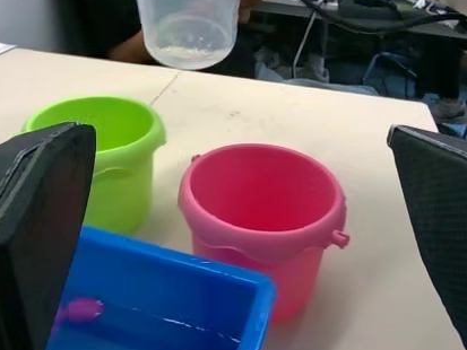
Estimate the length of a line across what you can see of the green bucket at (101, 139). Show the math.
Actual size ≈ 13.4 cm
Edges: (74, 98), (148, 210)
Size in pixels = sqrt((148 - 74)^2 + (210 - 98)^2) = 134 px
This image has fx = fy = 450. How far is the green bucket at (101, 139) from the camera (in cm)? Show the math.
Distance from the camera = focal length * actual size / size in pixels = 450 * 13.4 / 134 = 45.0 cm
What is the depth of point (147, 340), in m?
0.287
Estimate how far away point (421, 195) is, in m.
0.088
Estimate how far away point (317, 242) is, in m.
0.284
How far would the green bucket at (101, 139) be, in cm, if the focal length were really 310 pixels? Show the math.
Distance from the camera = focal length * actual size / size in pixels = 310 * 13.4 / 134 = 31.0 cm
